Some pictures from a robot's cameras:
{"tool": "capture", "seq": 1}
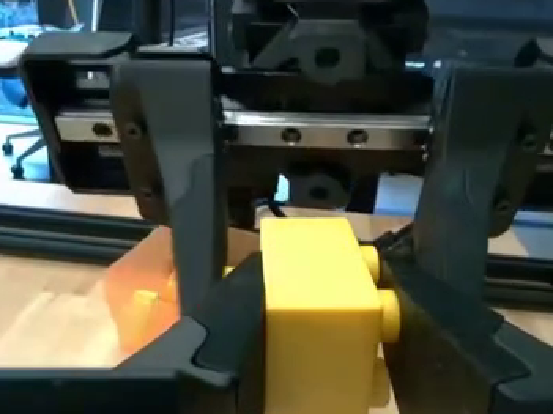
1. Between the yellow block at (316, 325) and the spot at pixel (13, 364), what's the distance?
Roughly 392 millimeters
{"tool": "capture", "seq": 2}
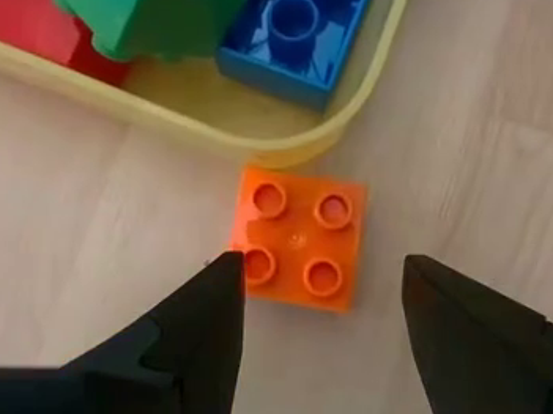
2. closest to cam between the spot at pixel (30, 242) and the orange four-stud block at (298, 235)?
The orange four-stud block at (298, 235)
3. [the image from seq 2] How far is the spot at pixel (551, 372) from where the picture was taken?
Roughly 61 millimeters
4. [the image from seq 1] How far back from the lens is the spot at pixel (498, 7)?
Roughly 2251 millimeters
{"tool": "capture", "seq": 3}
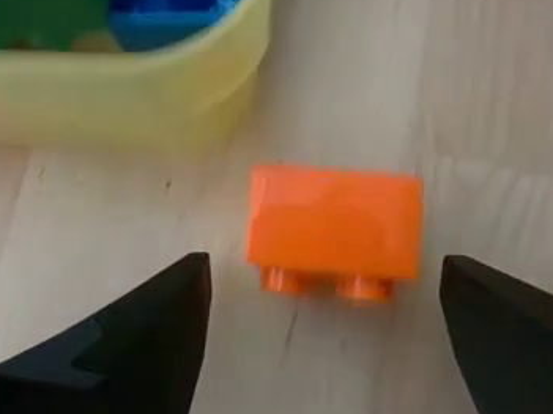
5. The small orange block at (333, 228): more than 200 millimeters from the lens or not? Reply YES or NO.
NO
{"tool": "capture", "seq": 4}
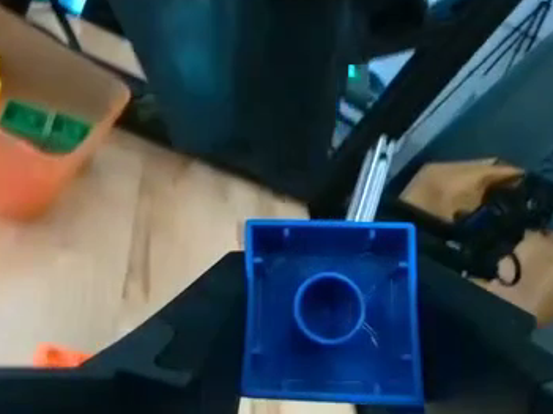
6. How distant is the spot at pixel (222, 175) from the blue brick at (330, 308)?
Roughly 426 millimeters
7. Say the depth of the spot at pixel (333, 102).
Roughly 120 millimeters
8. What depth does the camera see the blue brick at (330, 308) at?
Roughly 92 millimeters
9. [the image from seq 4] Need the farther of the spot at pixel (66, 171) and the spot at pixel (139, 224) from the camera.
The spot at pixel (139, 224)
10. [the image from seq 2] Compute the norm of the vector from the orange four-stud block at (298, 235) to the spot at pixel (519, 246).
Roughly 68 millimeters
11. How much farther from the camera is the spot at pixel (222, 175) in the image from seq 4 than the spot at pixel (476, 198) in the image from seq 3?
384 millimeters
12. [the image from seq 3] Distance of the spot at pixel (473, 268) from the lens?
Roughly 97 millimeters
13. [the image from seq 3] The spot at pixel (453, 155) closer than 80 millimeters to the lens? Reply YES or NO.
NO
